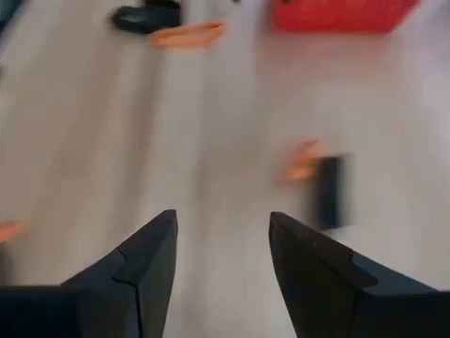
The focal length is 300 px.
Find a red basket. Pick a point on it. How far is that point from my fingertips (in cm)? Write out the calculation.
Where the fingertips would meet: pixel (227, 222), depth ≈ 10.9 cm
Red basket: pixel (344, 14), depth ≈ 29.9 cm
Ahead = object depth - fingertip depth = 29.9 - 10.9 = 19.0 cm
Right of the fingertips ≈ 13.6 cm
Down from the fingertips ≈ -17.4 cm
Distance = √(ahead² + right² + down²) = √(19.0² + 13.6² + (-17.4)²) = 29.1 cm
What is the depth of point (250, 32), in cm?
32.7
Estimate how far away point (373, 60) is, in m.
0.303
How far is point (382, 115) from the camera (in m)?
0.264
